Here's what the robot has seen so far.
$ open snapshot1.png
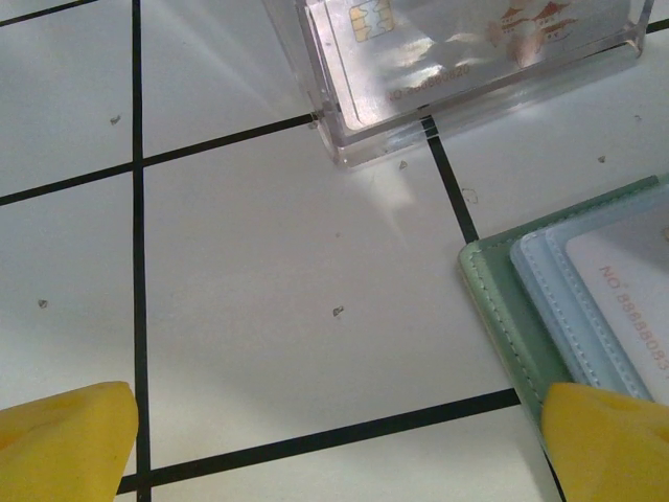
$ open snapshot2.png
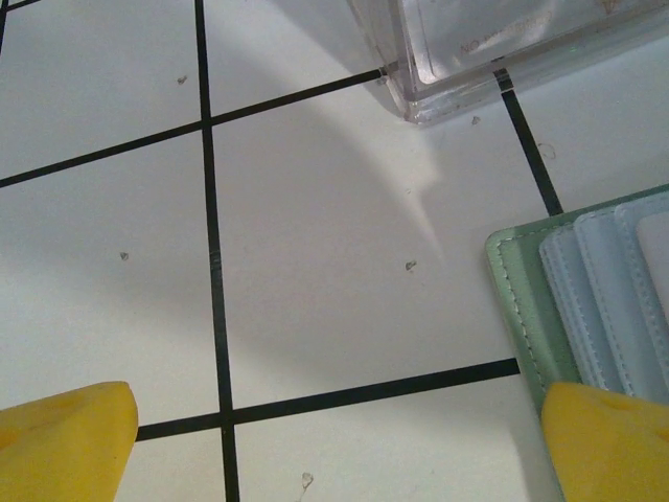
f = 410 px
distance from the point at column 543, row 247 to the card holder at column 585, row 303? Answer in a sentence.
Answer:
The direct distance between the point at column 543, row 247 and the card holder at column 585, row 303 works out to 1.8 cm.
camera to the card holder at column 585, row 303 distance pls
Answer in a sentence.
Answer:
The card holder at column 585, row 303 lies at roughly 9.5 cm from the camera.
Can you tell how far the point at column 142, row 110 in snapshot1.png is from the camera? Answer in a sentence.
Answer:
The depth of the point at column 142, row 110 in snapshot1.png is 15.5 cm.
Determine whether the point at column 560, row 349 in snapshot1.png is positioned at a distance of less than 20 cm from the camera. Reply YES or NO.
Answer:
YES
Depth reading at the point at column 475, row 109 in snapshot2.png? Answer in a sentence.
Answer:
The distance between the lens and the point at column 475, row 109 in snapshot2.png is 12.7 cm.
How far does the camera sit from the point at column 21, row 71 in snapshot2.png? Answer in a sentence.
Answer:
The estimated depth of the point at column 21, row 71 in snapshot2.png from the camera is 18.1 cm.
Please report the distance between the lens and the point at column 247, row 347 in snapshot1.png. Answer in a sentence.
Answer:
In camera coordinates, the point at column 247, row 347 in snapshot1.png has a depth of 11.4 cm.
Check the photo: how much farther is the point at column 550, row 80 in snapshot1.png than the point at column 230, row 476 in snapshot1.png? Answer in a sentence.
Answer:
Compared with the point at column 230, row 476 in snapshot1.png, the point at column 550, row 80 in snapshot1.png is farther from the lens by 2.7 cm.
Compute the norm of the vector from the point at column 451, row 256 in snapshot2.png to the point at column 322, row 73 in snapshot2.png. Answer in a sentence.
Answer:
The straight-line distance between the point at column 451, row 256 in snapshot2.png and the point at column 322, row 73 in snapshot2.png is 8.0 cm.
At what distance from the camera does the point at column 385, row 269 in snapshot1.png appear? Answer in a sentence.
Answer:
The distance from the camera to the point at column 385, row 269 in snapshot1.png comes out to 11.7 cm.
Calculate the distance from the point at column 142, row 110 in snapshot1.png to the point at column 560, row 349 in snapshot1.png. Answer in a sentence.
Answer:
The straight-line distance between the point at column 142, row 110 in snapshot1.png and the point at column 560, row 349 in snapshot1.png is 15.8 cm.
